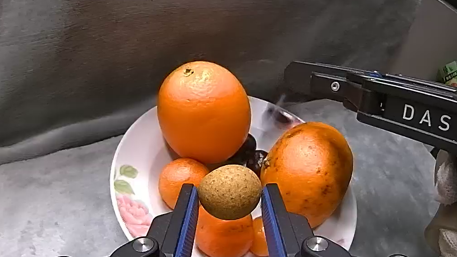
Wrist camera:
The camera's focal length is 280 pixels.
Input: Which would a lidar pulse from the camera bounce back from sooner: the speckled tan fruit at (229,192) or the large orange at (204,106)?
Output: the speckled tan fruit
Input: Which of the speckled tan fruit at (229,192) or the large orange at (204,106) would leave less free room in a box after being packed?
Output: the large orange
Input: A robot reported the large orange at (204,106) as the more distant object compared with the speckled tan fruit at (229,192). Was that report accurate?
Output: yes
